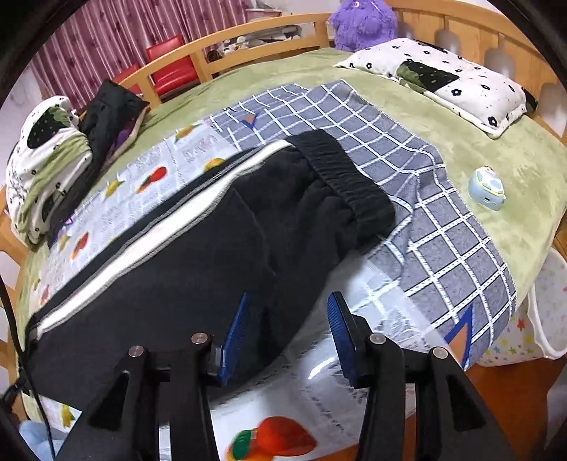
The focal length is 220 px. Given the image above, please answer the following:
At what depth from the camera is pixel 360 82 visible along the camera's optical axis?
0.490 meters

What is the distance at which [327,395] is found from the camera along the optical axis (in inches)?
5.22

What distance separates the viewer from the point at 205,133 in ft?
1.407

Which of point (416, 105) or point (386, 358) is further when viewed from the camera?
point (416, 105)

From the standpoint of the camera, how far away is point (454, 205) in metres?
0.206

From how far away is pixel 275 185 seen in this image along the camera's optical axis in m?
0.213

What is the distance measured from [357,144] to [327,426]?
1.122 ft

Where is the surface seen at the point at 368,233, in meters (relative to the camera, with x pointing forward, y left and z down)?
(0.182, -0.070, -0.007)

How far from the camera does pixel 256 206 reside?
213 millimetres

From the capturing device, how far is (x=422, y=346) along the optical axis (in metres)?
0.142

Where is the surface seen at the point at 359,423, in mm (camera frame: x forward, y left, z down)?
(115, -54, 137)

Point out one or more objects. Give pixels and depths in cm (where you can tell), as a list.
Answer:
- starred white bin (546, 319)
- elastic waistband (340, 170): 20.1 cm
- pillow (442, 82)
- pants (177, 266): 22.1 cm
- checked cloth (442, 231): 19.4 cm

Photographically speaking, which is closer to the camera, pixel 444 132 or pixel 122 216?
pixel 444 132

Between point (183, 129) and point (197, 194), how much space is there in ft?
1.137

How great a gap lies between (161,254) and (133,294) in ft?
0.211

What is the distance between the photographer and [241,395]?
0.145 m

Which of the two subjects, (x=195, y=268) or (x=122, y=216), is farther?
(x=122, y=216)

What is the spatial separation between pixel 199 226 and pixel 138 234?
124 mm
